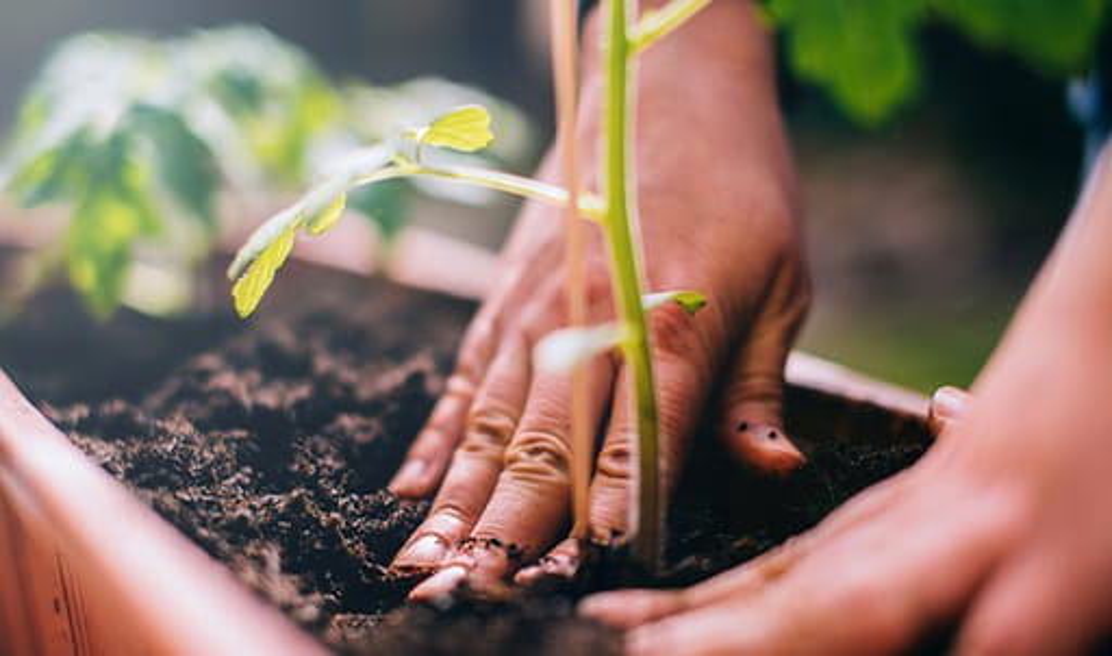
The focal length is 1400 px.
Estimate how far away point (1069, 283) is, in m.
0.349
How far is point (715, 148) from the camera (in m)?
0.547
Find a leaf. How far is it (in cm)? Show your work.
Position in the image: (103, 248)
Edges: (94, 313), (111, 194)
Apparent span = √((111 - 94)² + (313 - 194)²) = 120 px
Physical span ≈ 5.1 cm
Distance = focal length · physical span / apparent span = 1400 · 5.1 / 120 = 59.5 cm
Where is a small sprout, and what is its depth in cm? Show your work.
Position in the image: (263, 272)
Edges: (237, 311), (296, 222)
Apparent span = √((296 - 237)² + (311 - 222)²) = 107 px
Physical span ≈ 3.2 cm
Distance = focal length · physical span / apparent span = 1400 · 3.2 / 107 = 41.9 cm
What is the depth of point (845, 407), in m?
0.521
